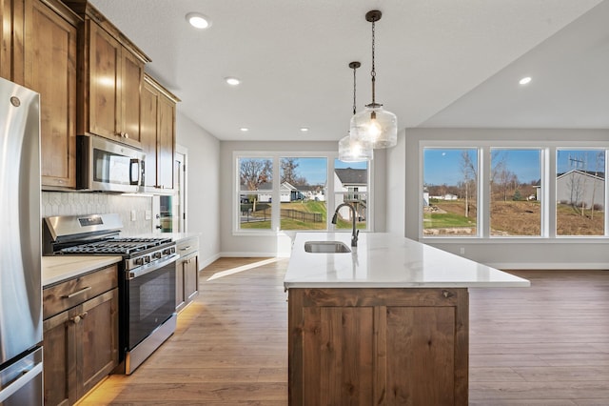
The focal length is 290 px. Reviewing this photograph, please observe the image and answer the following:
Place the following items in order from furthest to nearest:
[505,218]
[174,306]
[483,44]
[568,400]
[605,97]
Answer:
[505,218], [605,97], [174,306], [483,44], [568,400]

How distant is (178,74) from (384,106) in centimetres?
256

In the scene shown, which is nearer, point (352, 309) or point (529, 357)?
point (352, 309)

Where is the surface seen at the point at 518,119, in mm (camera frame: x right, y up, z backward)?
(3596, 1402, -4957)

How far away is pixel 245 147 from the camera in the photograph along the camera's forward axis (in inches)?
251

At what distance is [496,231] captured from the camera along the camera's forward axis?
548cm

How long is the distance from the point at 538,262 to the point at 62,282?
6.79 m

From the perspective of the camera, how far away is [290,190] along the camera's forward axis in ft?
21.4

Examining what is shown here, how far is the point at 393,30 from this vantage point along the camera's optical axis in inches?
85.6

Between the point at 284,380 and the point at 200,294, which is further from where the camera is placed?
the point at 200,294

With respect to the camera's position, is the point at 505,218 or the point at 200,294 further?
the point at 505,218

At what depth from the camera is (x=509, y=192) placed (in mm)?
5520

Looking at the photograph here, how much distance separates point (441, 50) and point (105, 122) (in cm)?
273

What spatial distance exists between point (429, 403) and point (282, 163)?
216 inches

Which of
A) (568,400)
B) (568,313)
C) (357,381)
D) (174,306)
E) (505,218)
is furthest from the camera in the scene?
(505,218)

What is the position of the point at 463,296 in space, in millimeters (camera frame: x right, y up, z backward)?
(784, -461, -1449)

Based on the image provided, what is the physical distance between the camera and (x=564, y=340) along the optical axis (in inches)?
105

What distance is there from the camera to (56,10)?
182 cm

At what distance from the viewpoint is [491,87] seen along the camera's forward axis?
379 cm

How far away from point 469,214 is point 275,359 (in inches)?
187

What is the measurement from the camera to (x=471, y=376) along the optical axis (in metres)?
2.12

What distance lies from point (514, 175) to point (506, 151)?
1.60 feet

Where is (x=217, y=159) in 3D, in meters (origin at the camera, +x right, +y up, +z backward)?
(-1.83, 0.91, -6.18)
